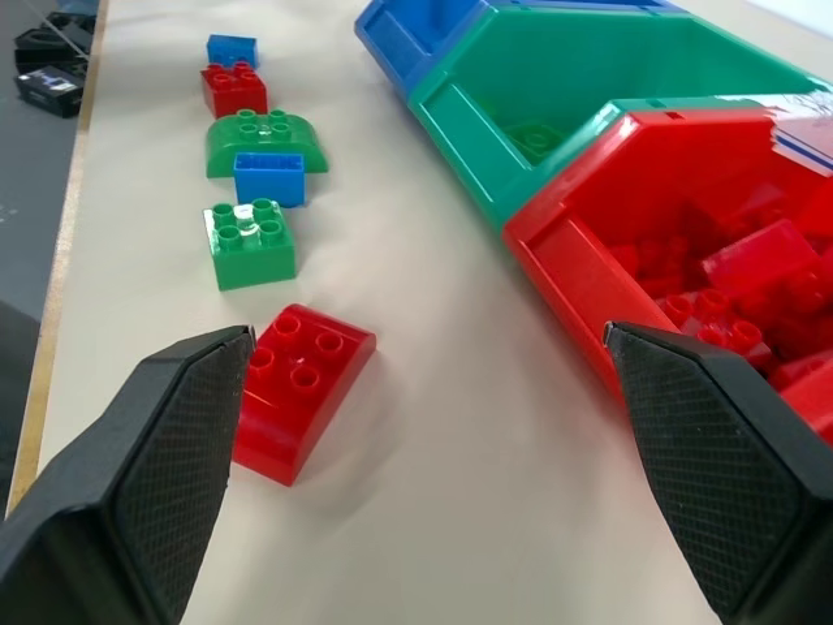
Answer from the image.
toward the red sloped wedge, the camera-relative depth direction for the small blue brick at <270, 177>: closer
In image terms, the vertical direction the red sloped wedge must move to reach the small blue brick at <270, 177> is up.
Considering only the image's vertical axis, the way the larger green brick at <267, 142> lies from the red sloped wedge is up.
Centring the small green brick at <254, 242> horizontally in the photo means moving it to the right.
